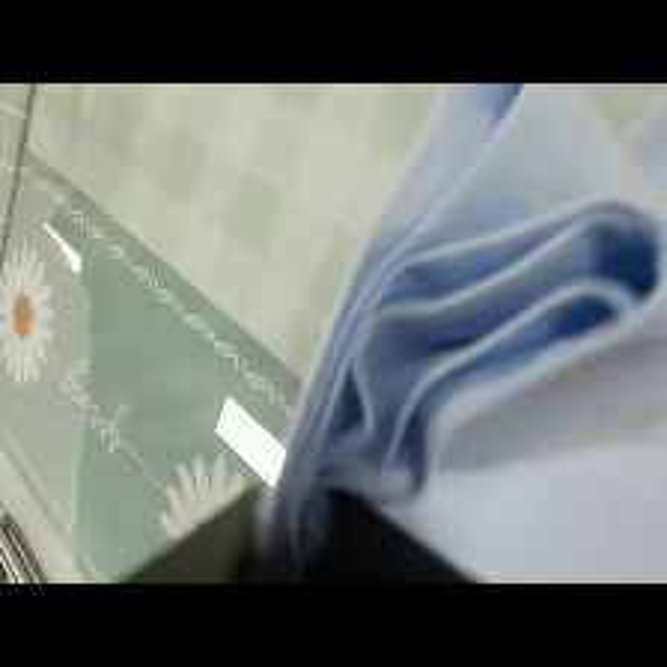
Which object lies further away from the lens, the point at [266, 245] or the point at [22, 171]?
=> the point at [22, 171]
What depth does the camera see the point at [123, 463] at?
=> 503 mm
Measure the point at [245, 403] to the point at [305, 141], straight line.
=> 147 mm
